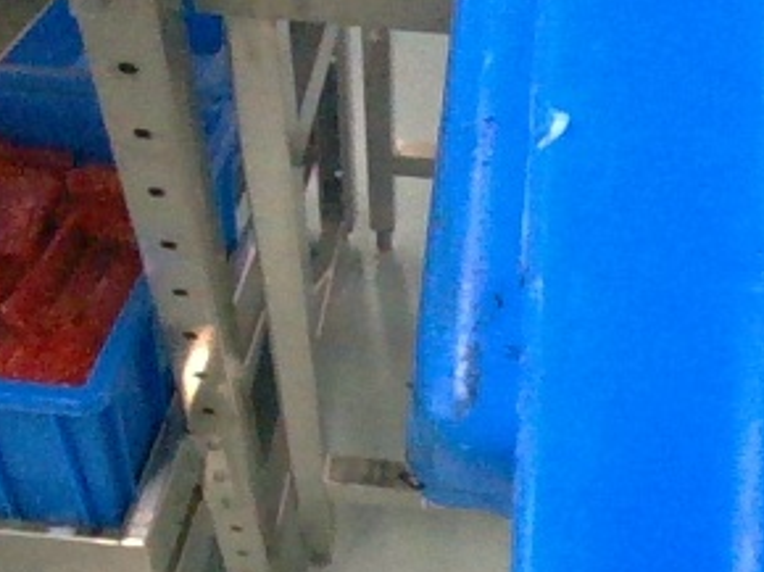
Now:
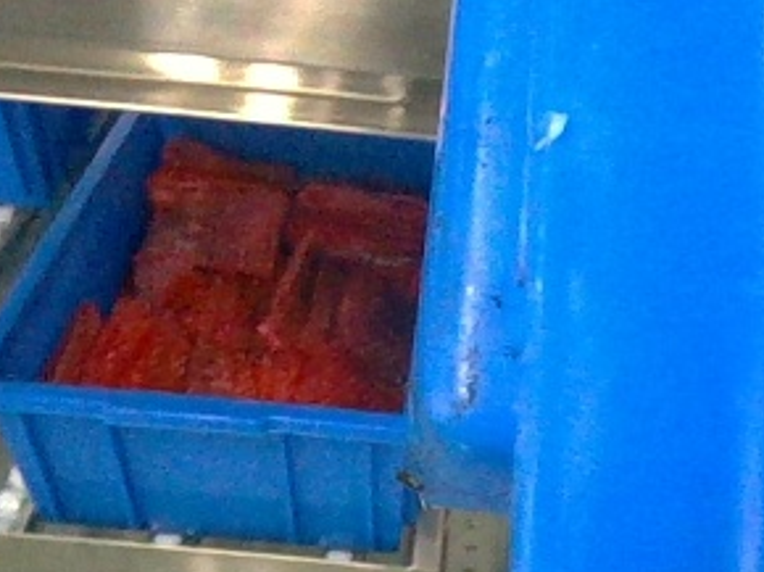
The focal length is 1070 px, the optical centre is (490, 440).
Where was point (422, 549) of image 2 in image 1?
[141, 524]
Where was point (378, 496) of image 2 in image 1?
[87, 472]
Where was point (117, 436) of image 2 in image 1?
out of view
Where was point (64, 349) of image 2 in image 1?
out of view
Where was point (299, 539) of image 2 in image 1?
[22, 514]
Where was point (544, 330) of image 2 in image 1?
moved
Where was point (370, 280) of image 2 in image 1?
[131, 262]
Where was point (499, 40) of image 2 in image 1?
on the gripper
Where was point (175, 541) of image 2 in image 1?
out of view
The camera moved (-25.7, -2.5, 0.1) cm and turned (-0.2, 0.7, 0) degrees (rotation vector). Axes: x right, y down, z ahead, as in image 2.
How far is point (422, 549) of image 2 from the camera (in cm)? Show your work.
In image 1: (141, 524)
Lens distortion: small
Corrected for the turn = (141, 524) rotated by (0.2, -0.7, 0) degrees = (127, 521)
Disparity in x = 127 − 422 = -295 px
Pixels from centre = 127 − 490 = -363 px
Depth = (focal length × move right − pixels from centre × move ahead) ÷ disparity = (1070 × (-25.7) − (-363) × 0.1) ÷ (-295) = (-27499 − (-36.3)) ÷ (-295) = -27462.7 ÷ (-295) = 93.1 cm
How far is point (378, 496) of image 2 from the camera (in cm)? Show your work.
In image 1: (87, 472)
Lens distortion: small
Corrected for the turn = (87, 472) rotated by (0.2, -0.7, 0) degrees = (72, 468)
Disparity in x = 72 − 378 = -306 px
Pixels from centre = 72 − 490 = -418 px
Depth = (focal length × move right − pixels from centre × move ahead) ÷ disparity = (1070 × (-25.7) − (-418) × 0.1) ÷ (-306) = (-27499 − (-41.8)) ÷ (-306) = -27457.2 ÷ (-306) = 89.7 cm
